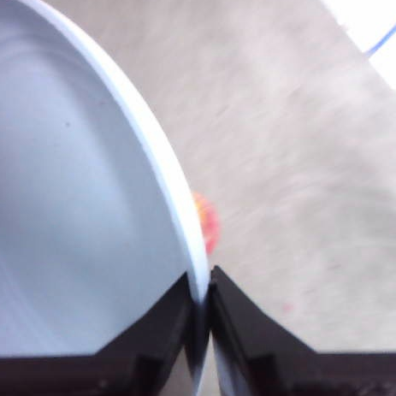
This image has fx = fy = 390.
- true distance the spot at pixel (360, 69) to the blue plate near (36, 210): 26.8 in
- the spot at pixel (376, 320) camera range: 18.7 in
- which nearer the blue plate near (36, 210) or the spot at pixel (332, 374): the spot at pixel (332, 374)
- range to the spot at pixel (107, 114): 5.4 in
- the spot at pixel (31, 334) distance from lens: 7.8 in
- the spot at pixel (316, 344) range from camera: 17.0 in
